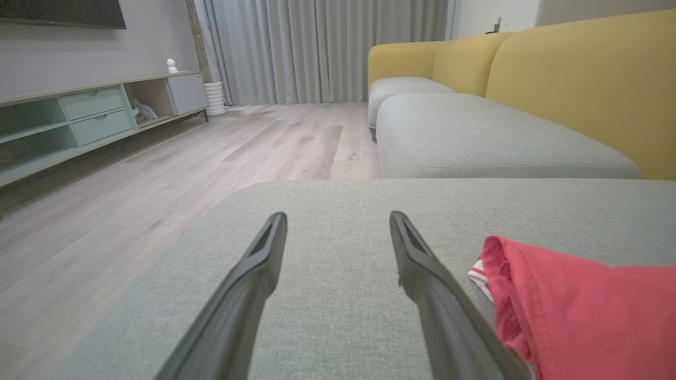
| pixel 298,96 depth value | 3.548 meters |
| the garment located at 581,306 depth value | 0.158 meters |
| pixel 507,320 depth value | 0.176 meters |
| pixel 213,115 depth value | 2.975 meters |
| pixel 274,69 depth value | 3.402 meters |
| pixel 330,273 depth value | 0.249 meters |
